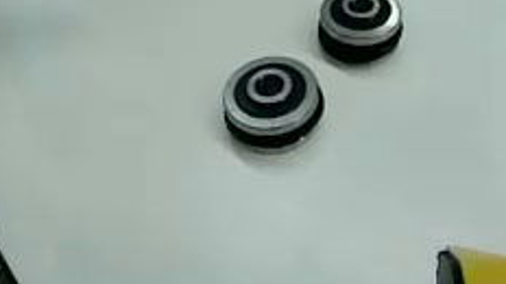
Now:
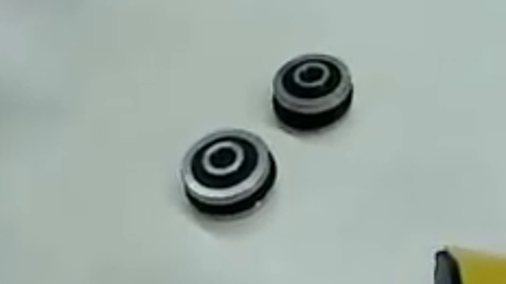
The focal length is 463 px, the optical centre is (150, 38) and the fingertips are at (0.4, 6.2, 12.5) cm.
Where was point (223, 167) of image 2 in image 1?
[269, 95]
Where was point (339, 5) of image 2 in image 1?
out of view
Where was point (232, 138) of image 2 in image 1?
[278, 65]
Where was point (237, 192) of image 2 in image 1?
[283, 123]
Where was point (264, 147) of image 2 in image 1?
[312, 77]
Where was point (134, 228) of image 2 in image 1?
[168, 159]
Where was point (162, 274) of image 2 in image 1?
[198, 209]
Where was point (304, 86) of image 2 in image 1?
[353, 16]
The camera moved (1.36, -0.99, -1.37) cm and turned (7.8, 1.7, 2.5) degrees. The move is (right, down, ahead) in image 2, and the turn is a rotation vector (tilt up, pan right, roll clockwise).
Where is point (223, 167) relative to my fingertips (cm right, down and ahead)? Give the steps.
In image 1: (269, 95)
Lens distortion: small
With the camera's turn undone = (269, 95) rotated by (-7.8, -1.7, -2.5) degrees = (261, 155)
Shift in x = 261 − 223 = 38 px
Pixels from centre = 261 − 150 = 111 px
Depth = (focal length × move right − pixels from centre × move ahead) ÷ shift = (463 × 1.36 − 111 × (-1.37)) ÷ 38 = (629.68 − (-152.07)) ÷ 38 = 781.75 ÷ 38 = 20.6 cm
Right of the camera ≈ 3.4 cm
Down from the camera ≈ 5.9 cm
Offset = (right, down, depth) − fingertips = (3.4, 5.9, 20.6) − (0.4, 6.2, 12.5) = (3.0, -0.3, 8.1) cm
Would the fingertips close on that exact spot? no
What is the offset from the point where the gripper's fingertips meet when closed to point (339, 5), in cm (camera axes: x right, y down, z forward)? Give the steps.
In image 1: out of view, so can't triangulate
Depth by eye ≈ 30.7 cm
Right of the camera ≈ 13.3 cm
Down from the camera ≈ -2.3 cm
Offset = (right, down, depth) − fingertips = (13.3, -2.3, 30.7) − (0.4, 6.2, 12.5) = (12.9, -8.5, 18.2) cm
Would the fingertips close on that exact spot? no
